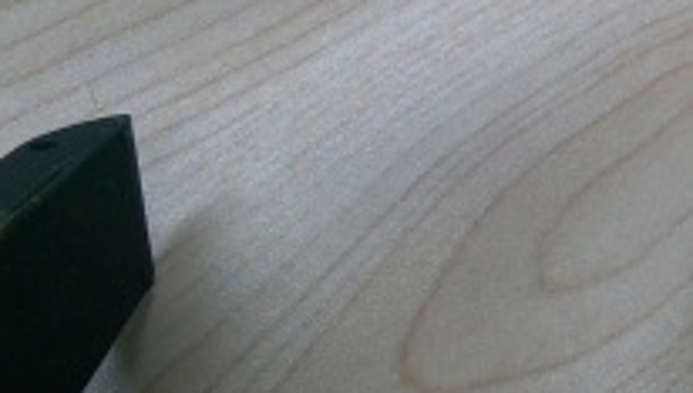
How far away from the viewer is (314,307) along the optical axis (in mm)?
114

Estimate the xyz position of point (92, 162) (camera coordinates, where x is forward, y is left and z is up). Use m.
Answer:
(0.083, 0.027, 0.004)

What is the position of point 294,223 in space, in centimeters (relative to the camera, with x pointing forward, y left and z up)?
(12.0, 0.8, -0.4)

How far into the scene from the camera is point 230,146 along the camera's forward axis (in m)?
0.126

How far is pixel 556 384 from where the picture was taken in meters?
0.107

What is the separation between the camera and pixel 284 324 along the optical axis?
11.4 centimetres

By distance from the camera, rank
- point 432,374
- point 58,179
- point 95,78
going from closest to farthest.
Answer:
point 58,179, point 432,374, point 95,78

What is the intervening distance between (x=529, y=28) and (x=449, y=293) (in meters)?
0.052

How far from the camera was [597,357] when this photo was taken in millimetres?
107

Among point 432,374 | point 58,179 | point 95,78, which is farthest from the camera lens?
point 95,78

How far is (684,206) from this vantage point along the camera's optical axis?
0.376 feet

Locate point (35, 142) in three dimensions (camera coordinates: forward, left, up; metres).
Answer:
(0.088, 0.035, 0.006)

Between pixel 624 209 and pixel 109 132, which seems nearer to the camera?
pixel 109 132

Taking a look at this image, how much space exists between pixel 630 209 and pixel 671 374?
2.6cm

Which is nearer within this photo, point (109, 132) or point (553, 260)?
point (109, 132)

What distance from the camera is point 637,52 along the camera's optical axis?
12.6cm

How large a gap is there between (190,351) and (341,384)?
0.023 metres

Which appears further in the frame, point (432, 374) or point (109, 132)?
point (432, 374)

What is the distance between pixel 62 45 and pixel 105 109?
0.017m

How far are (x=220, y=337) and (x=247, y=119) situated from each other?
37 millimetres

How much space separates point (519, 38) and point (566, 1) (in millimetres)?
13

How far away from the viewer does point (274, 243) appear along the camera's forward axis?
11.9 cm

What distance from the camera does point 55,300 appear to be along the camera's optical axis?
77mm
